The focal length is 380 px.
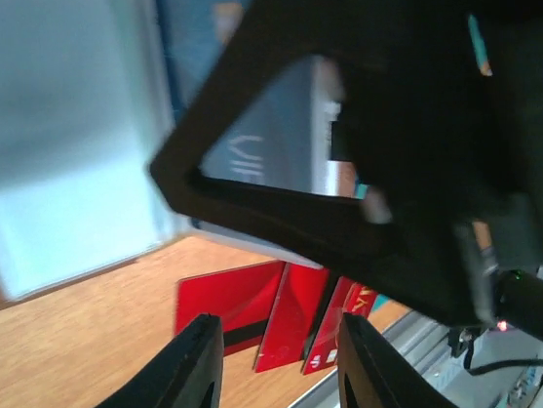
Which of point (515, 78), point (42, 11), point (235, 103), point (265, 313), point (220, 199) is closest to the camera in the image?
point (515, 78)

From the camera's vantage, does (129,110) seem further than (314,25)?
Yes

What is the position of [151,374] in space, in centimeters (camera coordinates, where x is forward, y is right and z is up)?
(6.5, -2.0, -2.9)

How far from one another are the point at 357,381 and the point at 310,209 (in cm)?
3.7

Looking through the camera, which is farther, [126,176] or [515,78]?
[126,176]

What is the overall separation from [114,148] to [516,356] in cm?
67.0

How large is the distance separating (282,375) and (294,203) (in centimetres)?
20.0

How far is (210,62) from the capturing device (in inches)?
5.37

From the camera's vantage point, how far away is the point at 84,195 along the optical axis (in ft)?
0.431

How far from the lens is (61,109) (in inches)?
4.68

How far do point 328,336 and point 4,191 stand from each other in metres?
0.209

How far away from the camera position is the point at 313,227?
76mm

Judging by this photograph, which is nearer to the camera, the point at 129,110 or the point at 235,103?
the point at 235,103

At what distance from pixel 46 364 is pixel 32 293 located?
1.39 inches

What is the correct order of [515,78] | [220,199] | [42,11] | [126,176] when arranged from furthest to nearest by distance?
1. [126,176]
2. [42,11]
3. [220,199]
4. [515,78]

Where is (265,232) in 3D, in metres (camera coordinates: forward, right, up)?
(0.083, -0.001, -0.006)

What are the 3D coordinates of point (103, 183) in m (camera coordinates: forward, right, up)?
(0.134, -0.059, 0.007)

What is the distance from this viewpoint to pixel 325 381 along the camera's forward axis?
0.285 m

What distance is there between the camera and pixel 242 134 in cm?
12.8

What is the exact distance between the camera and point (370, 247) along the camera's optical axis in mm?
69

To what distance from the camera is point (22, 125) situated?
11.4 centimetres

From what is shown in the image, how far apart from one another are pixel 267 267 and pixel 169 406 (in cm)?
14.6

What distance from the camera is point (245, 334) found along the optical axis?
21.3 centimetres
